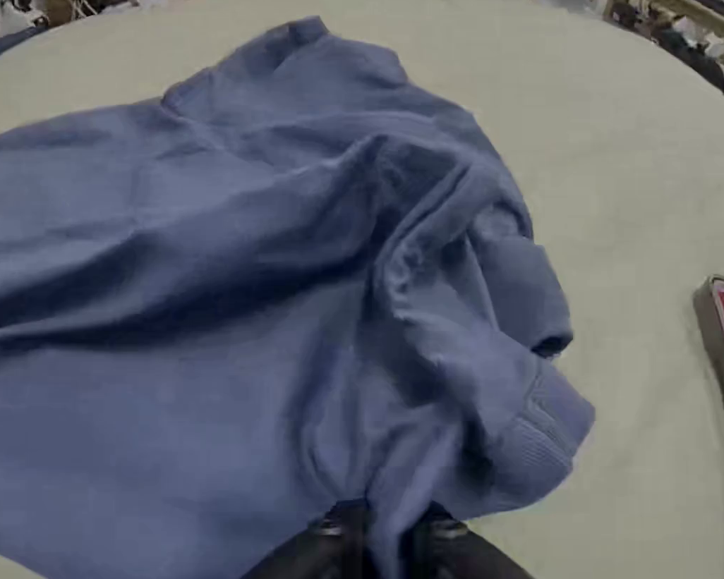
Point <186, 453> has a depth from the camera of 6.7 inches.
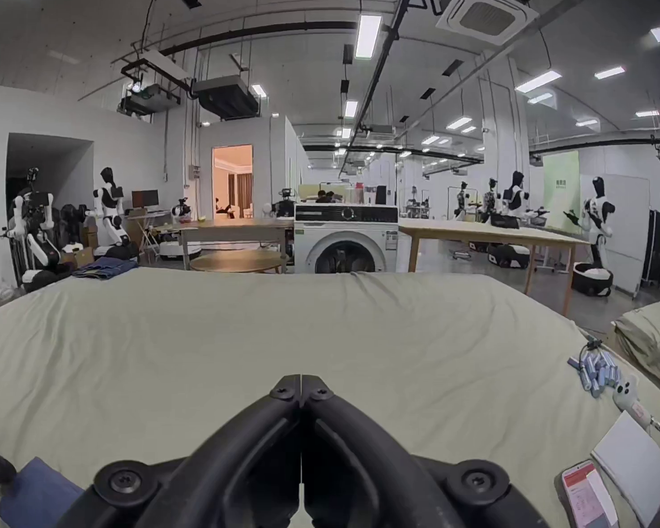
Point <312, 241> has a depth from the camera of 55.1 inches.
